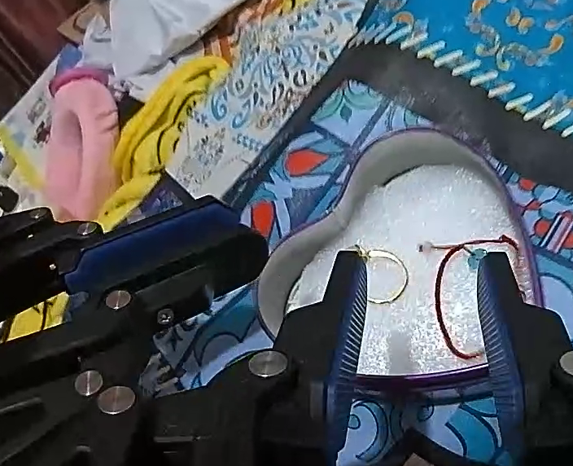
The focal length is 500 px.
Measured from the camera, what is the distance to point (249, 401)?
7.8 centimetres

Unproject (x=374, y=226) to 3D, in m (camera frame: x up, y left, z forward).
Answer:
(0.002, -0.033, 0.188)

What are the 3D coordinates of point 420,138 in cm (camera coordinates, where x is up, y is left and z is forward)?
(3.6, -5.2, 18.7)

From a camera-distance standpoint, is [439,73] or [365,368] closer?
[365,368]

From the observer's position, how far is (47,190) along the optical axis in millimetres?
673

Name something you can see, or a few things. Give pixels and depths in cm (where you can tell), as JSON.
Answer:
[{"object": "red string bracelet", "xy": [443, 300]}, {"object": "heart-shaped box", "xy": [431, 201], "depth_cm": 18.2}, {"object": "gold hoop", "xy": [403, 277]}]

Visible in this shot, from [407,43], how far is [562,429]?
0.690 feet

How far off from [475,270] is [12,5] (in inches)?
67.23

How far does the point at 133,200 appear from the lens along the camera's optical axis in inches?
16.72

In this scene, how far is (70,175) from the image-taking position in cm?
65.4

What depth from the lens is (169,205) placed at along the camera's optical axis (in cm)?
32.4

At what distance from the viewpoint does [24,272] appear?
0.145m

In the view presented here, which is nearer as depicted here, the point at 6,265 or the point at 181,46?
the point at 6,265

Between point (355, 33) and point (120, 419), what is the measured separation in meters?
0.255

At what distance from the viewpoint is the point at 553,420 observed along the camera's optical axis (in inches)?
2.56

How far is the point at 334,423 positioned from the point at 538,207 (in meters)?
0.147

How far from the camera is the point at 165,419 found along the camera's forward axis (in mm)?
78

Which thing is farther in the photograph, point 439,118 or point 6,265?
point 439,118
